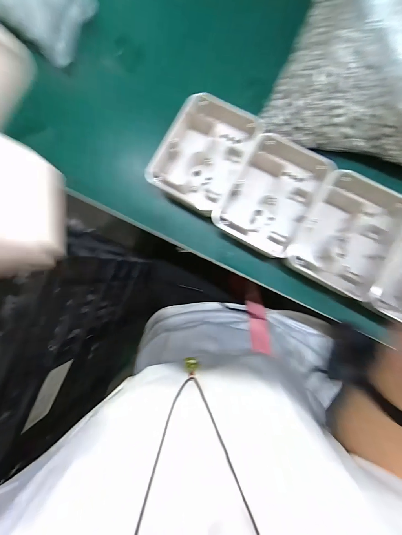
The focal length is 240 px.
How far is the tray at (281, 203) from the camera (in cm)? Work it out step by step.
Endpoints: (300, 146), (243, 243)
Actual size ≈ 14.1 cm
Apparent size = √((300 − 243)² + (243 − 146)²) = 113 px
Distance = focal length × actual size ÷ apparent size = 240 × 14.1 ÷ 113 = 29.9 cm
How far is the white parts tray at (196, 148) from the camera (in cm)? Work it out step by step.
Endpoints: (230, 104), (174, 200)
Actual size ≈ 14.2 cm
Apparent size = √((230 − 174)² + (200 − 104)²) = 111 px
Distance = focal length × actual size ÷ apparent size = 240 × 14.2 ÷ 111 = 30.7 cm
